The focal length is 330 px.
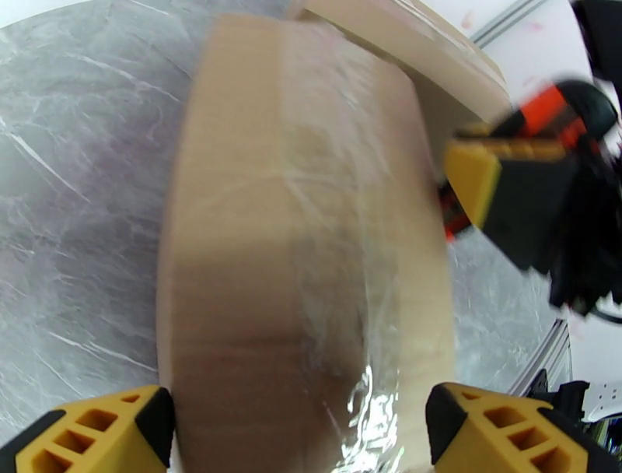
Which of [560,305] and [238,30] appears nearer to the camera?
[560,305]

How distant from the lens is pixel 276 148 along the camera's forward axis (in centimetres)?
12.3

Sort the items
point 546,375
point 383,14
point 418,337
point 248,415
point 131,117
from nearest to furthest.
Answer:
point 248,415 → point 418,337 → point 383,14 → point 131,117 → point 546,375

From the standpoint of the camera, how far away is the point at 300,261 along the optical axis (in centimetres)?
11.5

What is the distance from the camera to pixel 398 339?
0.126 m

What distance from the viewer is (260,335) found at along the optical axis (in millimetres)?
103

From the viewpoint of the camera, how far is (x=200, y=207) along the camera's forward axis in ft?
0.347

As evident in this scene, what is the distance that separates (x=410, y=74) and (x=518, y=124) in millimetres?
108

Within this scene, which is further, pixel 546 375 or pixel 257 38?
pixel 546 375

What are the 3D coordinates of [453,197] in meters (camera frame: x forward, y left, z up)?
(0.163, -0.081, 0.024)

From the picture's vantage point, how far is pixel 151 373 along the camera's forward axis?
0.218 m

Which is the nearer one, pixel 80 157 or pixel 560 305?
pixel 560 305

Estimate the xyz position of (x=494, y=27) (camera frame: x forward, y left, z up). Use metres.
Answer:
(0.550, -0.473, 0.532)

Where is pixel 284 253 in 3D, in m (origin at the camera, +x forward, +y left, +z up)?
(0.113, 0.007, -0.003)

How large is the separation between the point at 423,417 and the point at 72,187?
0.298 meters

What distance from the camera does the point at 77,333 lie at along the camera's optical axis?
0.199 metres

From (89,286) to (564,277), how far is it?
0.303m

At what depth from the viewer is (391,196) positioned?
0.142m

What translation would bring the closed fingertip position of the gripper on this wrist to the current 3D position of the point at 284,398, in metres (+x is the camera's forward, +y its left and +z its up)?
(0.010, 0.009, -0.003)

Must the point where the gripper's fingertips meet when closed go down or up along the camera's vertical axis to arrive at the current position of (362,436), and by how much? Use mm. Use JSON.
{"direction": "down", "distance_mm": 26}

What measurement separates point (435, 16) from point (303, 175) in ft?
0.835

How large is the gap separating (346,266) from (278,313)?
0.106ft

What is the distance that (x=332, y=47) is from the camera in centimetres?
15.6

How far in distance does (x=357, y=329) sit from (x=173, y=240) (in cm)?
7.2

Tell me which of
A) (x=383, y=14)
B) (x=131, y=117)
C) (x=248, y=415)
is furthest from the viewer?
(x=131, y=117)

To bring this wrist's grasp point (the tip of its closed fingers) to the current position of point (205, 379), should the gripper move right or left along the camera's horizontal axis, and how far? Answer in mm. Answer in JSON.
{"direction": "left", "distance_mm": 33}

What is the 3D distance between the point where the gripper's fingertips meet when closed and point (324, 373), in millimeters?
19
